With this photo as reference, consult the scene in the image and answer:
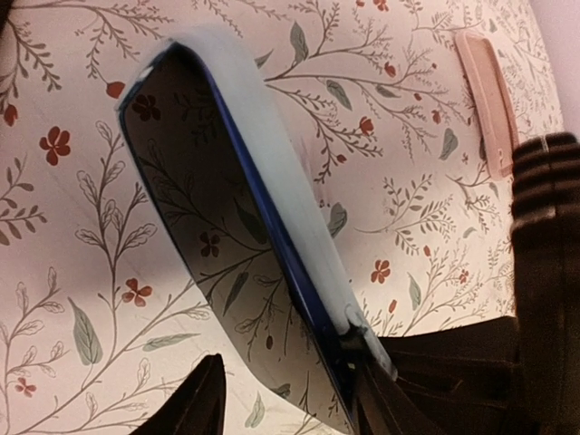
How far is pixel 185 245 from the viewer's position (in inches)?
5.21

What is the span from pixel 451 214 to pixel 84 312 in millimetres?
255

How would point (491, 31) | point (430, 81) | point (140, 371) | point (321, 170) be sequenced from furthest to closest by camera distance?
point (491, 31) > point (430, 81) > point (321, 170) > point (140, 371)

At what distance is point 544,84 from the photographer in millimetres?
362

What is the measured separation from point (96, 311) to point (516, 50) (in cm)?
53.1

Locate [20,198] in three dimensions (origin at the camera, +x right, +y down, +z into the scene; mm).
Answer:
(-122, -7, 105)

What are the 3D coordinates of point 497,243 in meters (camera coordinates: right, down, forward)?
(0.213, 0.031, 0.264)

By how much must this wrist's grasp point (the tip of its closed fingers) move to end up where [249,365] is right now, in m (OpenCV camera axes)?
(-0.020, 0.029, 0.056)

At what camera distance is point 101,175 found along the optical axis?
12.2 cm

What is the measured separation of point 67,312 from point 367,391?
132 mm

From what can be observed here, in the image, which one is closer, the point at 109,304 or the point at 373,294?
the point at 109,304

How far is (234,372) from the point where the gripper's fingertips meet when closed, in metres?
0.073

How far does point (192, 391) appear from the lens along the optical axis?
0.069m

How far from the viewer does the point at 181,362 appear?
0.139 metres

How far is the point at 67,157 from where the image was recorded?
0.115m

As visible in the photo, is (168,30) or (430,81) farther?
(430,81)

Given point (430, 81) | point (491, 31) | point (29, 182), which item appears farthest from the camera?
point (491, 31)

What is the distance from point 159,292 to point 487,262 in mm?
281

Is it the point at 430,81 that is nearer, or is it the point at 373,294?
the point at 373,294

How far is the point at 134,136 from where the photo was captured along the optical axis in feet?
0.399

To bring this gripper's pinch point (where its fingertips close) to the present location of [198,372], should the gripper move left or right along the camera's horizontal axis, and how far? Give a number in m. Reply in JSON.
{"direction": "left", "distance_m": 0.026}

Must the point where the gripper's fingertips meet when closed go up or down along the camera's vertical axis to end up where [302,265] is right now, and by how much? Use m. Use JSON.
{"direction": "up", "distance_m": 0.039}

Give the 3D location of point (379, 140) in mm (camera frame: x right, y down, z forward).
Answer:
(59, -47, 190)

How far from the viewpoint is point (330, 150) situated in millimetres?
174

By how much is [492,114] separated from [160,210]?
30.7cm

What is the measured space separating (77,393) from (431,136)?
28.2 centimetres

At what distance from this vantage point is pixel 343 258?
0.586ft
